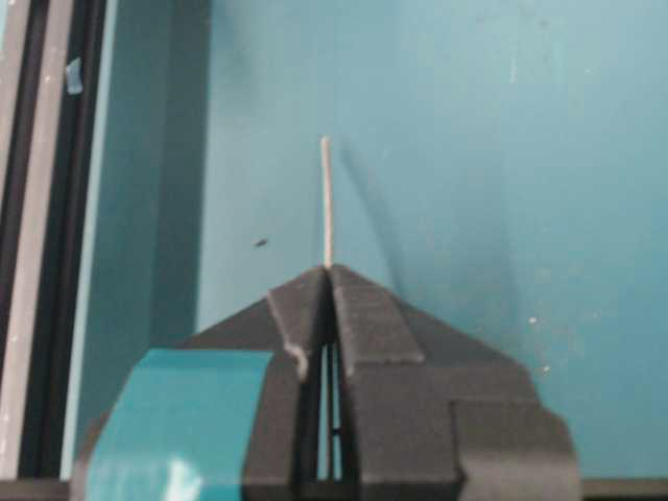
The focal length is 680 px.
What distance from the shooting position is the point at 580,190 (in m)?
0.20

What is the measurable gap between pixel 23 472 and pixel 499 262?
13.4cm

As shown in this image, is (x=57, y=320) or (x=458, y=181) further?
(x=458, y=181)

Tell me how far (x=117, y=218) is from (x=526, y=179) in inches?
4.87

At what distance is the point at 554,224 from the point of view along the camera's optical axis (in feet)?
0.64

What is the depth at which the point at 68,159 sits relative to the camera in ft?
0.60

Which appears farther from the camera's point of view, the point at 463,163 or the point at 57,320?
the point at 463,163

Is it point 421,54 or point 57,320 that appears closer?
point 57,320

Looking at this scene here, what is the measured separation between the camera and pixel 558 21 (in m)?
0.21

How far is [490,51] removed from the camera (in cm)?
21.2

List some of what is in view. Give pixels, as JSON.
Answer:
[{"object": "wire", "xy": [328, 197]}]

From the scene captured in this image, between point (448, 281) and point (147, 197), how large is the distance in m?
0.10

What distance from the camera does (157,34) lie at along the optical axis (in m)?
0.22

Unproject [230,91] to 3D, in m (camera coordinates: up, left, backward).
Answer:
(0.054, 0.032, -0.216)

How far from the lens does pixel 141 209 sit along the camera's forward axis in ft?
0.68

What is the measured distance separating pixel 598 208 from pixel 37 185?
154mm

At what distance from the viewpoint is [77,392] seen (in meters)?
0.19

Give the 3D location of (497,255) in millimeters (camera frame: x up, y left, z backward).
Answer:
(1, -48, -195)
